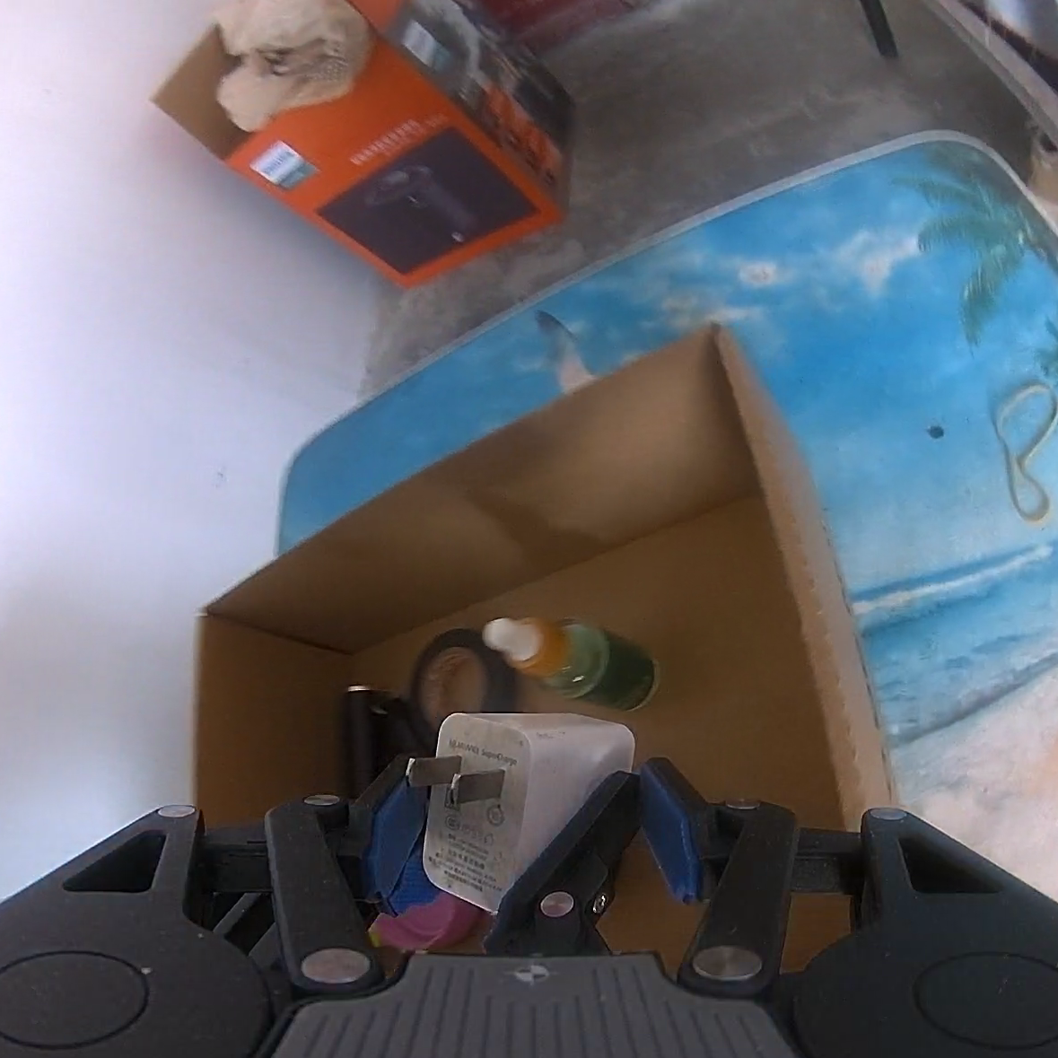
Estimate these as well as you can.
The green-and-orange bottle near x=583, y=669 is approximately 3 cm in width.
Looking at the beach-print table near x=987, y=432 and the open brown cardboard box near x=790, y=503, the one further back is the beach-print table.
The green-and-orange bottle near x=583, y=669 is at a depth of 26 cm.
